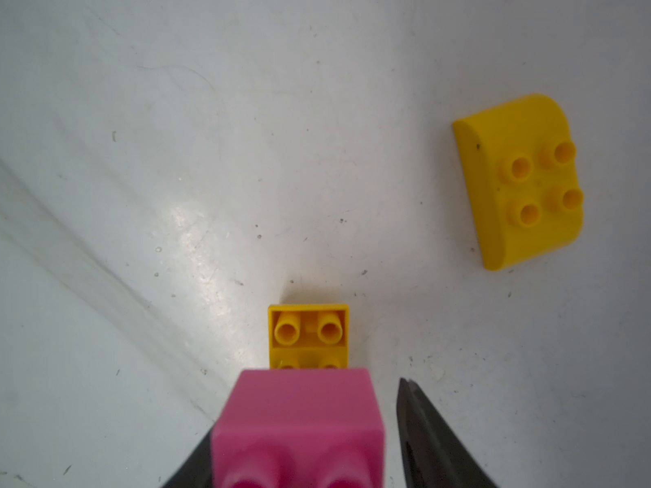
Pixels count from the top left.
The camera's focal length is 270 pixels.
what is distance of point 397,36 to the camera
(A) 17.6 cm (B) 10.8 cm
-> (B)
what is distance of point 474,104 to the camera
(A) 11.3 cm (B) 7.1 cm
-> (A)
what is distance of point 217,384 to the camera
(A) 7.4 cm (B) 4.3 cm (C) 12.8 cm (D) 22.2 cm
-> (C)
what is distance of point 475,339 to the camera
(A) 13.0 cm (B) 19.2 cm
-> (A)
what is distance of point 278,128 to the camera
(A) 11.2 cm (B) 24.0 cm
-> (A)
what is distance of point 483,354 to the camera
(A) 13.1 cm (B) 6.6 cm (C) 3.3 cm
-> (A)
